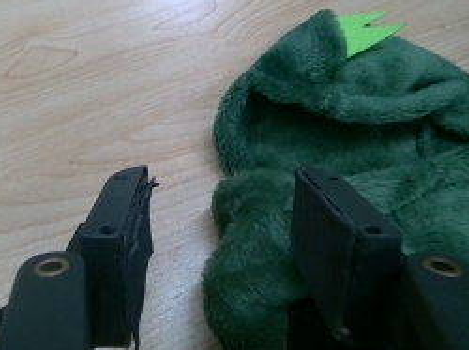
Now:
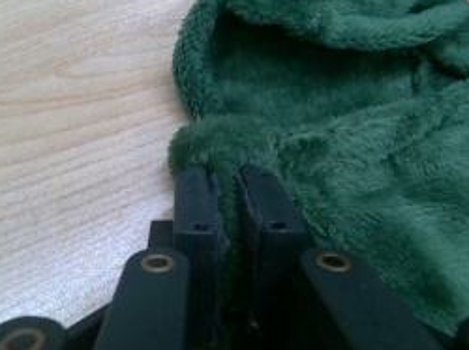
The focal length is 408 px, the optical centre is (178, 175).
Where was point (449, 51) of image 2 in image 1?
[447, 119]
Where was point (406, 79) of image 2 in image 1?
[411, 143]
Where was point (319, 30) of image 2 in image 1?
[330, 109]
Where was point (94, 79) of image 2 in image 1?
[152, 143]
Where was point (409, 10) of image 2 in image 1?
[407, 90]
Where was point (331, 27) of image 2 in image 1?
[339, 106]
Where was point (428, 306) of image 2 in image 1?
hidden
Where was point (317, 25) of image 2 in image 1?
[328, 105]
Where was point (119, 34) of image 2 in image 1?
[171, 107]
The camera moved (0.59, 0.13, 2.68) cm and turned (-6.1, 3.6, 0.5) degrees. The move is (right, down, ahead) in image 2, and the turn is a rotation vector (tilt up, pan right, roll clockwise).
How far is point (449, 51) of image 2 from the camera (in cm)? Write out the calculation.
In image 1: (447, 119)
Lens distortion: small
Without the rotation = (447, 119) rotated by (6.1, -3.6, -0.5) degrees = (416, 75)
Parallax in x = 416 − 449 = -33 px
Pixels from centre = 416 − 178 = 238 px
Depth = (focal length × move right − pixels from centre × move ahead) ÷ parallax = (408 × 0.59 − 238 × 2.68) ÷ (-33) = (240.72 − 637.84) ÷ (-33) = -397.12 ÷ (-33) = 12.0 cm
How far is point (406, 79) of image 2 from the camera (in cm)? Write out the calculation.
In image 1: (411, 143)
Lens distortion: small
Without the rotation = (411, 143) rotated by (6.1, -3.6, -0.5) degrees = (381, 99)
Parallax in x = 381 − 406 = -25 px
Pixels from centre = 381 − 178 = 203 px
Depth = (focal length × move right − pixels from centre × move ahead) ÷ parallax = (408 × 0.59 − 203 × 2.68) ÷ (-25) = (240.72 − 544.04) ÷ (-25) = -303.32 ÷ (-25) = 12.1 cm
